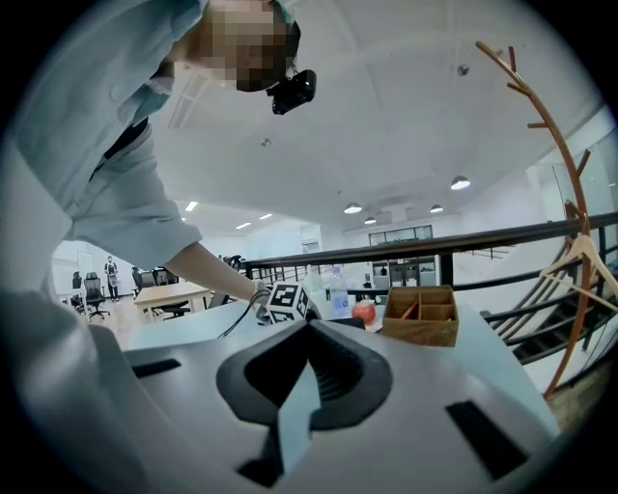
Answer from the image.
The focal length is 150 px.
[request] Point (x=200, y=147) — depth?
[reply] 212 centimeters or so.
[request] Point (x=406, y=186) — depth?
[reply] 502 centimeters or so.
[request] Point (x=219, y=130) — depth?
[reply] 211 centimeters or so.
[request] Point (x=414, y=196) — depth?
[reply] 522 centimeters or so.
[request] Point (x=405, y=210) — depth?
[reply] 555 centimeters or so.
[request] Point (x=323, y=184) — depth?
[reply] 488 centimeters or so.
